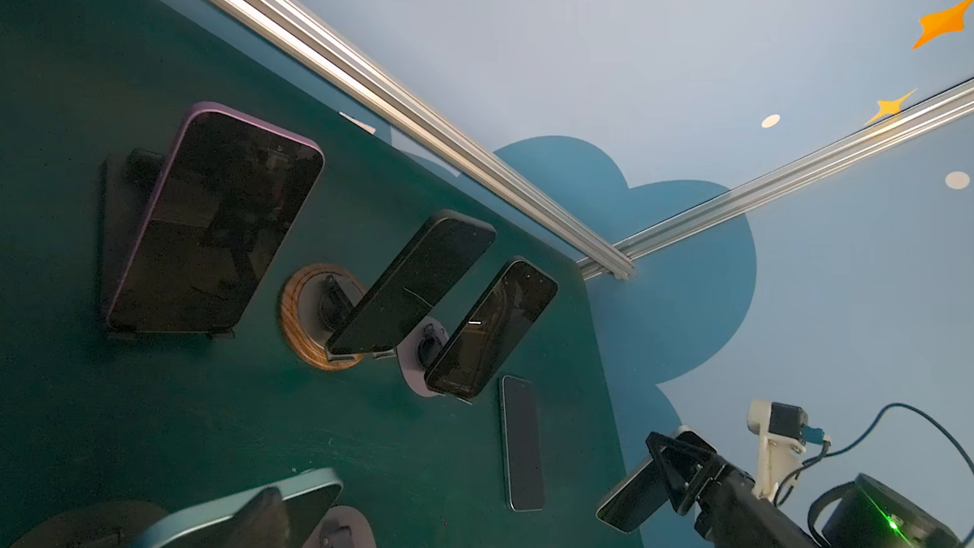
**Which way must the camera pan, right or left, for the purple-rimmed phone to leave the frame without ever passing the middle?
A) left
B) right**
B) right

**Which side of the frame, left or right, is free of the purple-rimmed phone?
A) left
B) right**
B) right

**Drag the round wooden stand located at (304, 319) horizontally toward the nearest side edge of the frame. Which of its sides is at the back, left or right?
A) left
B) right**
B) right

